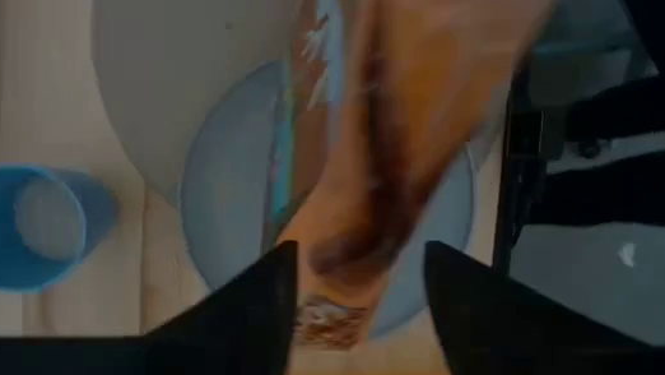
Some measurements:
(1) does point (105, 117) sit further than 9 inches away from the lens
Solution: Yes.
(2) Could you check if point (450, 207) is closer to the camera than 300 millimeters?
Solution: No.
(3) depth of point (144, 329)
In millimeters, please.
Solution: 357 millimeters.
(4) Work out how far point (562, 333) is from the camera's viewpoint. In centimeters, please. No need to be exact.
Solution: 6 centimeters.
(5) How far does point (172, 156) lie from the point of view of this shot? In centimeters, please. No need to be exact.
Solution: 35 centimeters.
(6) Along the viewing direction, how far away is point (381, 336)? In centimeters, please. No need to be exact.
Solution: 40 centimeters.
